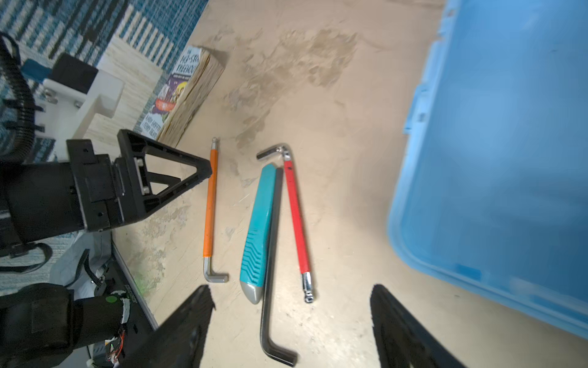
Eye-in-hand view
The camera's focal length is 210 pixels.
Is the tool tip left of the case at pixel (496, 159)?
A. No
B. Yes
B
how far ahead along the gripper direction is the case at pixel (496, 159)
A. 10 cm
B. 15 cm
A
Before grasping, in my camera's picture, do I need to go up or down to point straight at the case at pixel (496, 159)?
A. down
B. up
B
